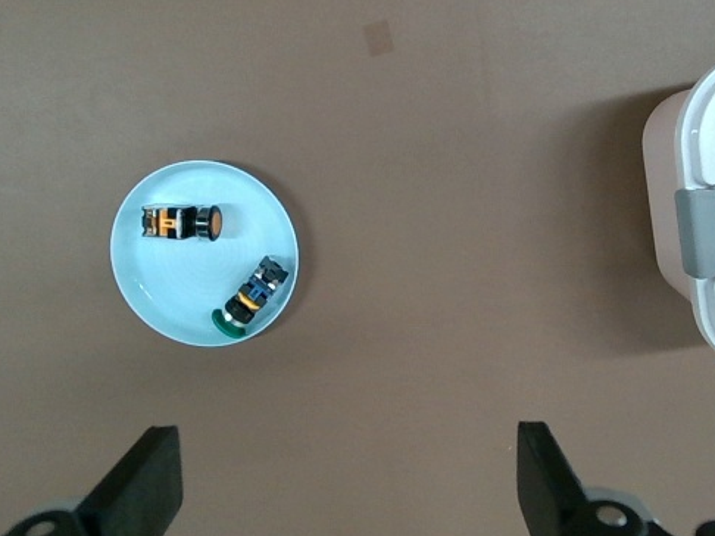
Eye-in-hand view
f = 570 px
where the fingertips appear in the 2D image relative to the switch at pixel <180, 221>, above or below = Below.
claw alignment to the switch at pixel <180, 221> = 18.2 centimetres left, then 2.8 centimetres up.
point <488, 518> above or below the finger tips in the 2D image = Below.
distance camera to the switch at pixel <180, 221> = 52.3 centimetres.
